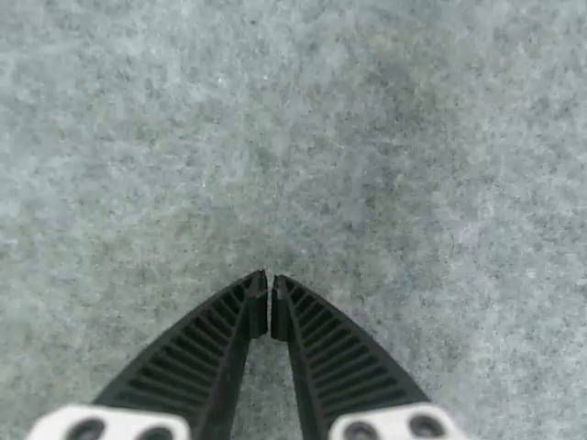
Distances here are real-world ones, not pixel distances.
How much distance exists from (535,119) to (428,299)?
0.265 feet

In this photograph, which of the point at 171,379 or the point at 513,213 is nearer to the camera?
the point at 171,379

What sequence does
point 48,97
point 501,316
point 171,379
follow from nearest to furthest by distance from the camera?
point 171,379
point 48,97
point 501,316

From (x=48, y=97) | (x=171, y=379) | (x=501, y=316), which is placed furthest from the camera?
(x=501, y=316)

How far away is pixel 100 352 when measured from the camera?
0.123 m

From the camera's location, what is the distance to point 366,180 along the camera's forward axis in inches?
5.60

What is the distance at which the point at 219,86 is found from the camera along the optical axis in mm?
132

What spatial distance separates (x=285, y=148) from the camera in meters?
0.136

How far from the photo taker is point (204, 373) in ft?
0.292

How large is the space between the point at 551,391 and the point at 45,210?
18.8 centimetres

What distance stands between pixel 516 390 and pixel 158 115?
16.0cm

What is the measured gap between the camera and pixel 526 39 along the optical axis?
0.158 metres

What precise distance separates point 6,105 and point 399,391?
0.130 m

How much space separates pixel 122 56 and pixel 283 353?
105 mm

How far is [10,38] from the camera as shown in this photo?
120 millimetres

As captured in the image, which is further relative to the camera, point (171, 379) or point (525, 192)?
point (525, 192)

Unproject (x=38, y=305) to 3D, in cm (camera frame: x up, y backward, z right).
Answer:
(-2.5, -12.0, -7.6)

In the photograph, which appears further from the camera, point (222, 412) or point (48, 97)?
point (48, 97)

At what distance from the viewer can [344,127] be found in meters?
0.141

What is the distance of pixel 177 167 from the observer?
0.423ft

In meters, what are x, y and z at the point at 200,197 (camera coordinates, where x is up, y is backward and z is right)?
(0.007, -0.130, -0.032)

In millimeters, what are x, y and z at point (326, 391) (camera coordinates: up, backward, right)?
(-34, -82, 5)

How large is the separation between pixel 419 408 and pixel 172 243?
8.6 cm
